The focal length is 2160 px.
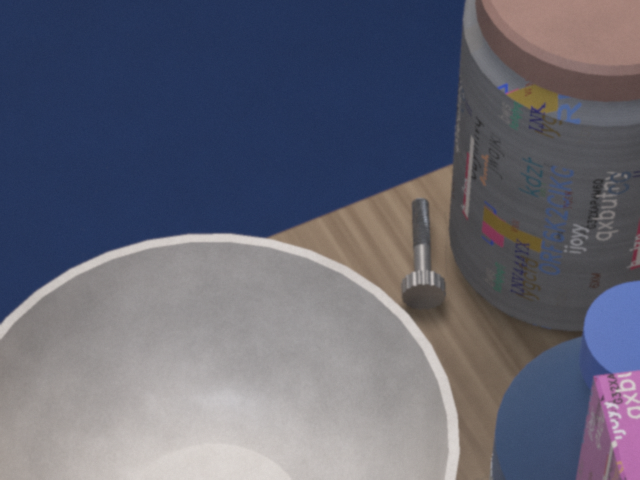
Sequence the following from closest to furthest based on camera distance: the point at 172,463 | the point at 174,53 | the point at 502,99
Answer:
the point at 502,99
the point at 172,463
the point at 174,53

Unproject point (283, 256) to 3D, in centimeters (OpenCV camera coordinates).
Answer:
(-1.1, 0.5, 65.6)

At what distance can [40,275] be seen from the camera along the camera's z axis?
1.722m

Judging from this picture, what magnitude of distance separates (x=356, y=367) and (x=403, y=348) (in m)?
0.023

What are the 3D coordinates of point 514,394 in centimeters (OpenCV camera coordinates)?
(5.0, 3.9, 55.2)

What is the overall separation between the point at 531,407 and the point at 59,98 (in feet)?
4.380

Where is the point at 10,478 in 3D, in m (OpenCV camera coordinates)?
(-0.091, 0.070, 0.639)

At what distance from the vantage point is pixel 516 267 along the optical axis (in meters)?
0.677

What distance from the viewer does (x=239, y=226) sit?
1.751 metres

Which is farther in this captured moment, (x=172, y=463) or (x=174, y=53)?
(x=174, y=53)

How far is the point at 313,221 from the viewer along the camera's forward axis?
0.730 metres

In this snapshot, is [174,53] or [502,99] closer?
[502,99]

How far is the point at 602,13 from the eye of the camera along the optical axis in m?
0.614

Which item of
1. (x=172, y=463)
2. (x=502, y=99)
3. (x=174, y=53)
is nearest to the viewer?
(x=502, y=99)

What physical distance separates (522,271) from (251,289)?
8.5cm

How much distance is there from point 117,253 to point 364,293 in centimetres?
7.6

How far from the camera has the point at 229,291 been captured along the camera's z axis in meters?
0.668

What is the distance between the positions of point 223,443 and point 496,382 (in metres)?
0.090

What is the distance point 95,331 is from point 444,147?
1.156m

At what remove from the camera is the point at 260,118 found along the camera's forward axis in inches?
71.71

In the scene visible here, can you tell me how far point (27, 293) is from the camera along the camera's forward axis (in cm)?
171.1

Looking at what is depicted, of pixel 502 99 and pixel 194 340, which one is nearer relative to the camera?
pixel 502 99

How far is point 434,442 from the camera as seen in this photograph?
2.059 feet
